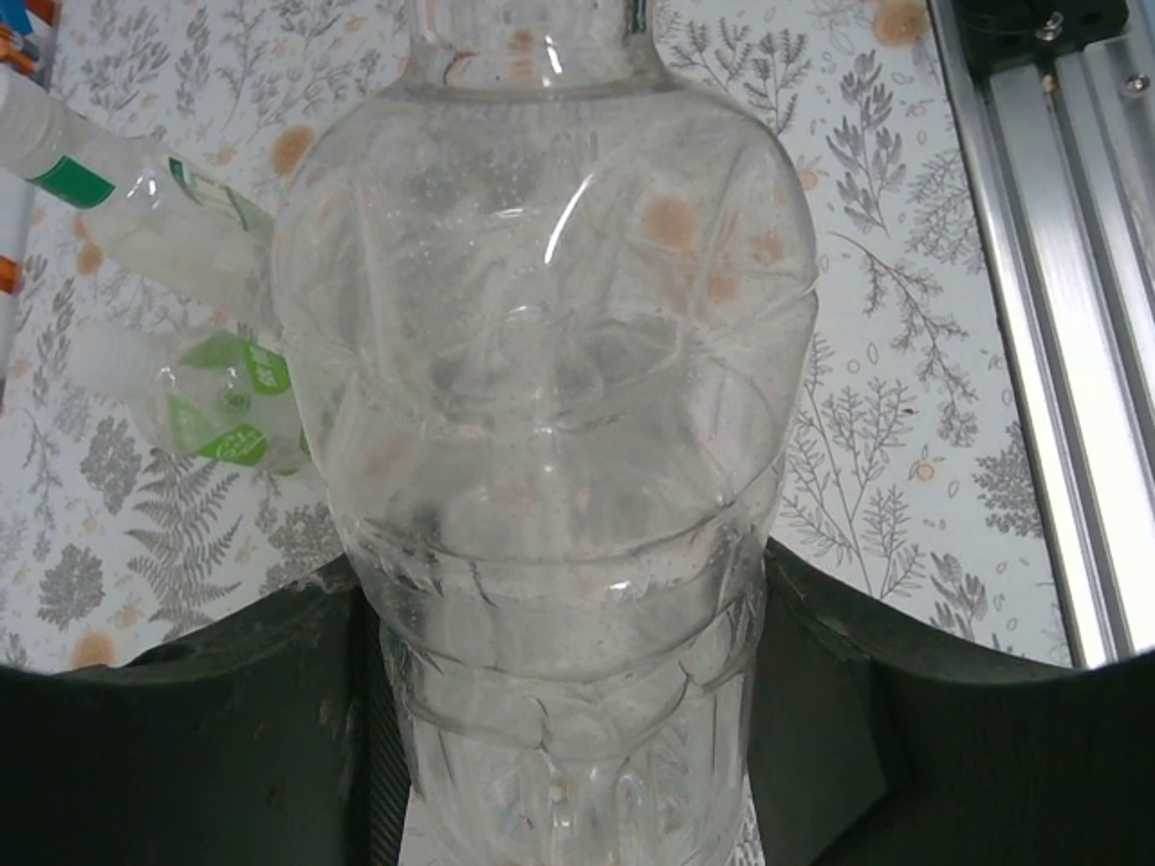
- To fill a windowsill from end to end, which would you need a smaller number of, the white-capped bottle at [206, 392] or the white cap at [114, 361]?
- the white-capped bottle
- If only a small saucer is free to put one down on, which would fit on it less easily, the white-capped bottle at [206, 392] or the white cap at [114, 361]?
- the white-capped bottle
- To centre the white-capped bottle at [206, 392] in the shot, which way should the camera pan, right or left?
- left
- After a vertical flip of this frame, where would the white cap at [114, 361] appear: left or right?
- left
